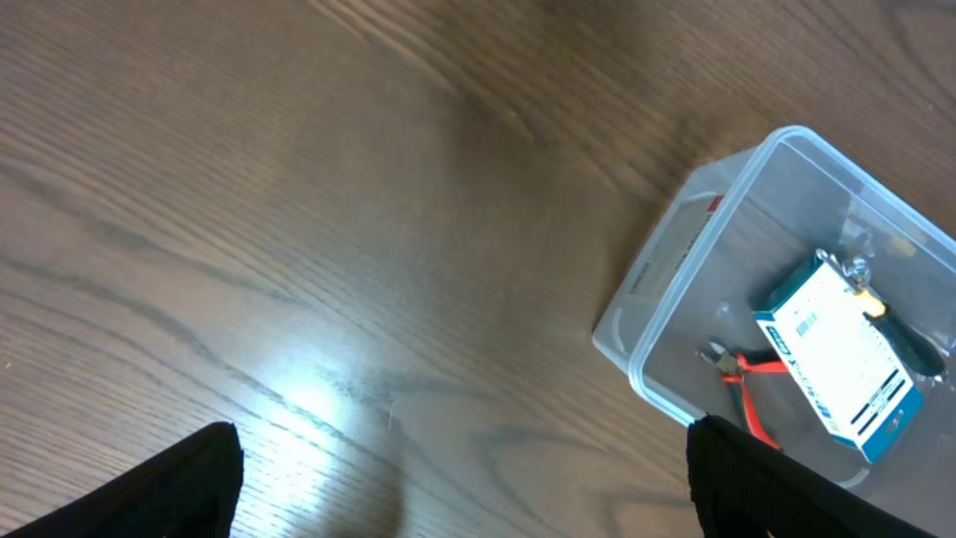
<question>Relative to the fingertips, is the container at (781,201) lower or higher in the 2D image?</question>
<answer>Higher.</answer>
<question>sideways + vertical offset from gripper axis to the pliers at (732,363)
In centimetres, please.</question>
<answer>Right: 20.2 centimetres, down: 16.7 centimetres.</answer>
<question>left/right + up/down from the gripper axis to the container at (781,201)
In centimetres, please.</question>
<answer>Right: 23.4 centimetres, down: 4.5 centimetres.</answer>
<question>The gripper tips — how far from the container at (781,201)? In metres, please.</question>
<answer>0.376 metres.</answer>
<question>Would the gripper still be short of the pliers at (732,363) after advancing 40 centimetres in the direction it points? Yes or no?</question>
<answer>No.</answer>
